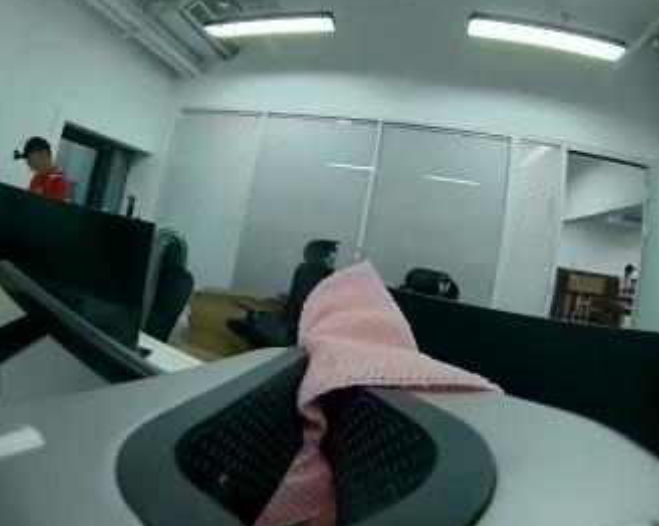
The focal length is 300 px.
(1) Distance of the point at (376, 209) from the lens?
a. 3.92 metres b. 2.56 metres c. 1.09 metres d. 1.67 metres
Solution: b
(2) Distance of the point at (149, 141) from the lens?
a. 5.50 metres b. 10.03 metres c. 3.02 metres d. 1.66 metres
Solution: c
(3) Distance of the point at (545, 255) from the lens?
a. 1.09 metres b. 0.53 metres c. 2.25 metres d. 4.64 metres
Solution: c
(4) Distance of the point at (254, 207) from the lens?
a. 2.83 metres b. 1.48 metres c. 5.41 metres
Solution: a
